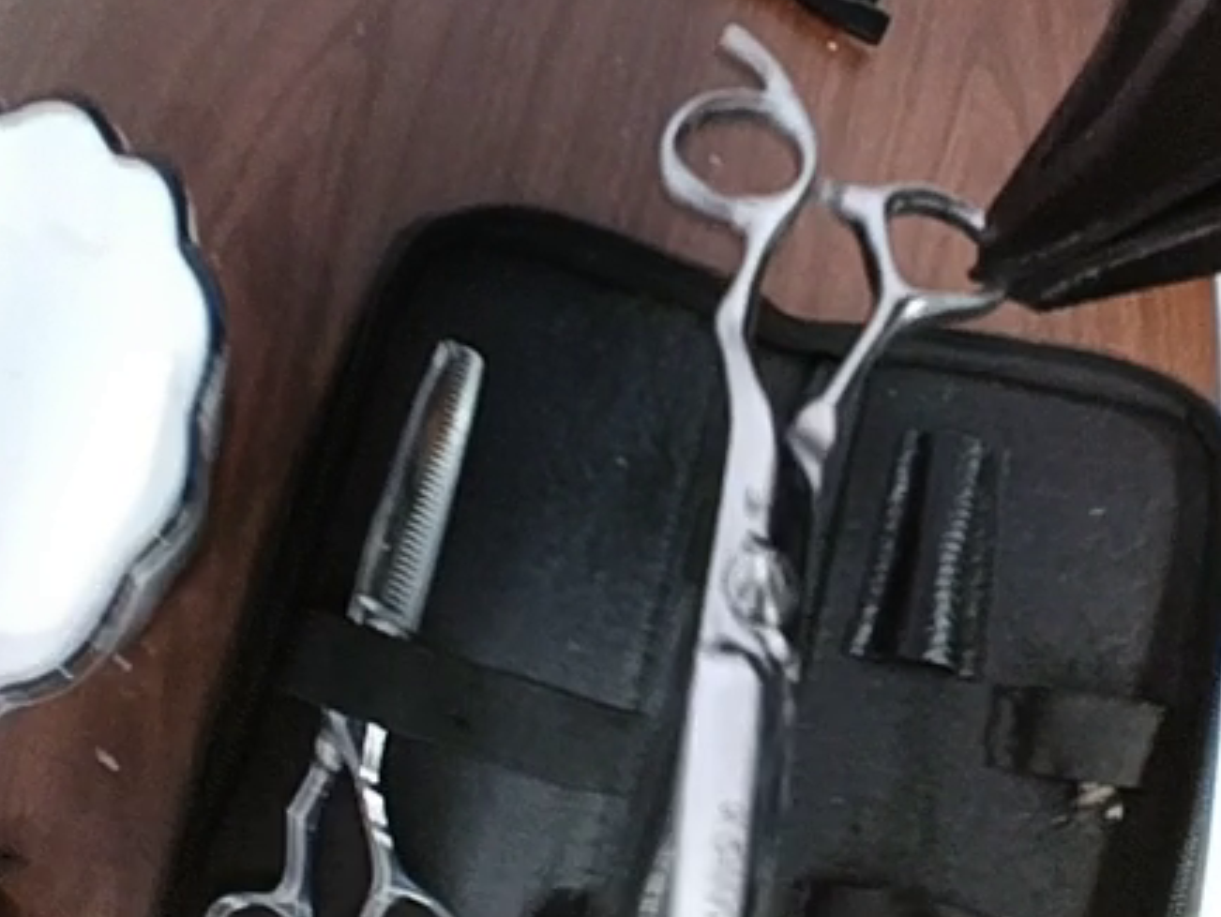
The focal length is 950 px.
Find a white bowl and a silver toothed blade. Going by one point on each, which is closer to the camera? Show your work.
White bowl: at (12, 319), depth ≈ 15.0 cm
Silver toothed blade: at (412, 516), depth ≈ 19.0 cm
Comparison: 15.0 < 19.0
Answer: white bowl
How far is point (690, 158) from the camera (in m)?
0.246
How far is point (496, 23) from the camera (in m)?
0.246
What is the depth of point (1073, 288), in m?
0.119
